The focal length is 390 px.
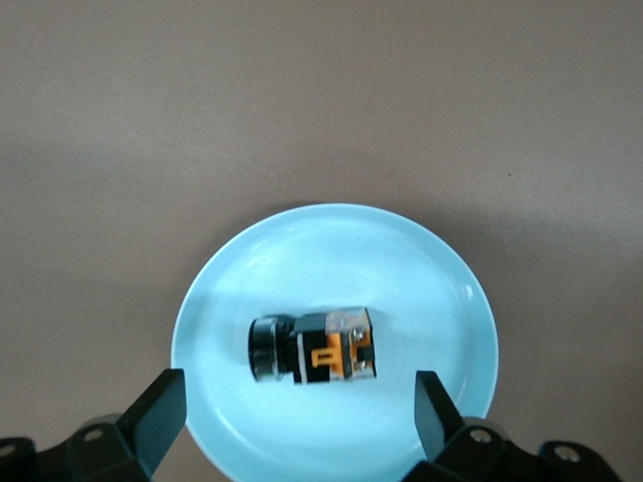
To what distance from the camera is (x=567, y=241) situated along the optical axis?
234mm

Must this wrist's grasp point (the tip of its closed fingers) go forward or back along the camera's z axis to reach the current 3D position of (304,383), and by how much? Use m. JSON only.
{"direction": "forward", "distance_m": 0.038}

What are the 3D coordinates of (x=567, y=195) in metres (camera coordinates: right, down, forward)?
(0.144, -0.030, 0.230)

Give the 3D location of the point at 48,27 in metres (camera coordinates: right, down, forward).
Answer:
(-0.150, -0.118, 0.210)

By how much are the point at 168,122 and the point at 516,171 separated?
7.98 inches

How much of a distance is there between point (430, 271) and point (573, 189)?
0.325ft

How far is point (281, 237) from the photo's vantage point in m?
0.221

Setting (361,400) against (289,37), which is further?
(361,400)

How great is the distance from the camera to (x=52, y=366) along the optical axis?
238mm

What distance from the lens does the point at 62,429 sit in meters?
0.244

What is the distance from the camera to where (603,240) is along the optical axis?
23.4cm

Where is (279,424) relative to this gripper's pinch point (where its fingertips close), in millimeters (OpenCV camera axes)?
(-18, 49, 78)

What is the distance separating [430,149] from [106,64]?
18.7cm

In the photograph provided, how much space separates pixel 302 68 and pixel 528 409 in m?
0.252

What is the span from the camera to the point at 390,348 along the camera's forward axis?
236 millimetres

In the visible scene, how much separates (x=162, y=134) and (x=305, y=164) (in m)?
0.083

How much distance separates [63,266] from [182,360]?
0.091 meters

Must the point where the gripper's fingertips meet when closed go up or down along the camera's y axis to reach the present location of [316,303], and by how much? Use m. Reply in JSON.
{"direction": "up", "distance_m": 0.028}

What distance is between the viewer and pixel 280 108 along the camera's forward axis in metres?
0.219

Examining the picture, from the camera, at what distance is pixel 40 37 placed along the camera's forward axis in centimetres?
21.0

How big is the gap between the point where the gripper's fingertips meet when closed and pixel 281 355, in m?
0.044

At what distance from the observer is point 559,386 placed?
9.74 inches

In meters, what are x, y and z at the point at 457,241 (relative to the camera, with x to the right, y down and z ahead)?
(0.079, -0.002, 0.232)
